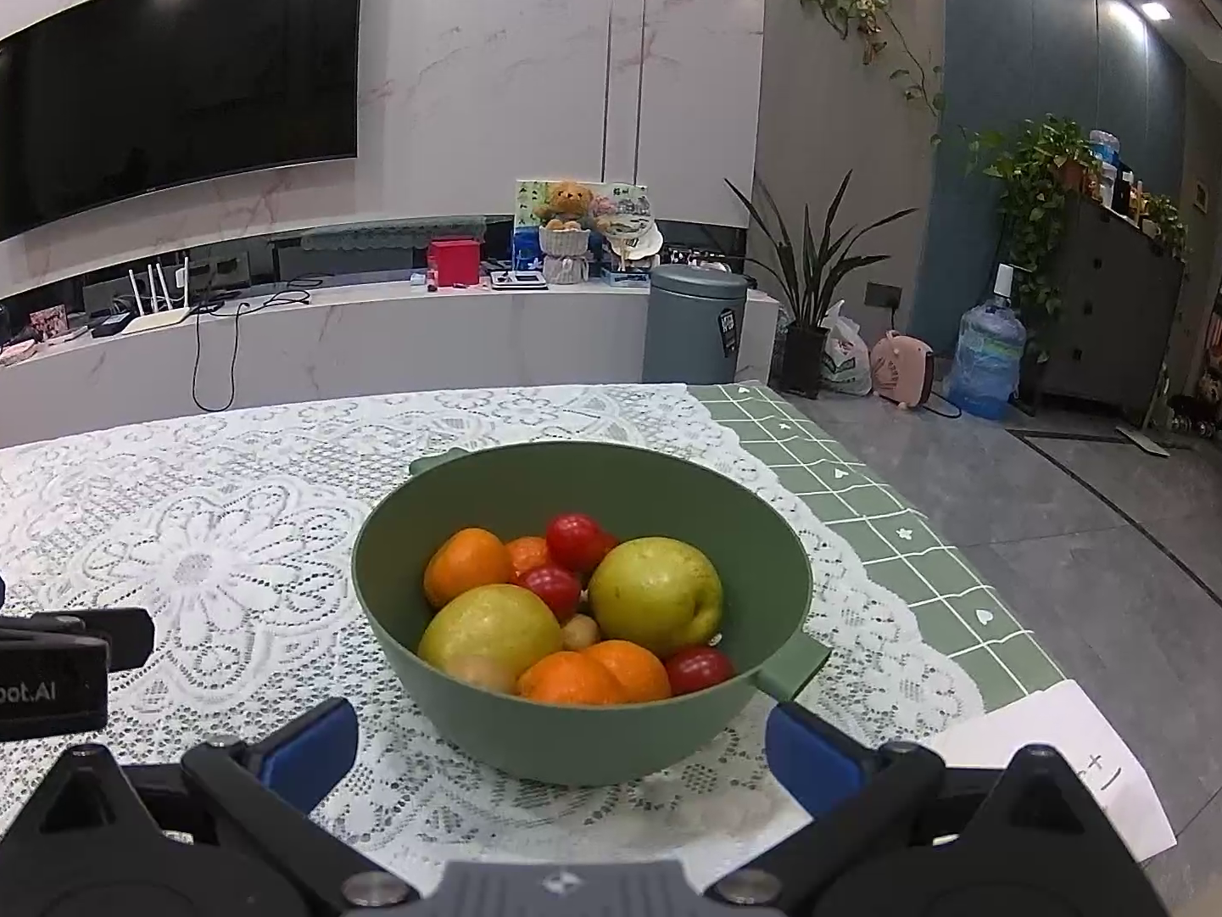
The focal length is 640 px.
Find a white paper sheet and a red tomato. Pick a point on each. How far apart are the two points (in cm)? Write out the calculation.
White paper sheet: at (1056, 716), depth ≈ 28.6 cm
Red tomato: at (566, 585), depth ≈ 31.1 cm
Gap across the image ≈ 30.4 cm
Depth gap = 31.1 − 28.6 = 2.5 cm
Straight-line distance = √(gap across the image² + depth gap²) = √(30.4² + 2.5²) = 30.5 cm
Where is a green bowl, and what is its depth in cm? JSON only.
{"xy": [504, 490], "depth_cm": 34.8}
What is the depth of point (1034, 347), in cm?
190.6
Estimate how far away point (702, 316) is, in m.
1.450
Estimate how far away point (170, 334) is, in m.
1.400
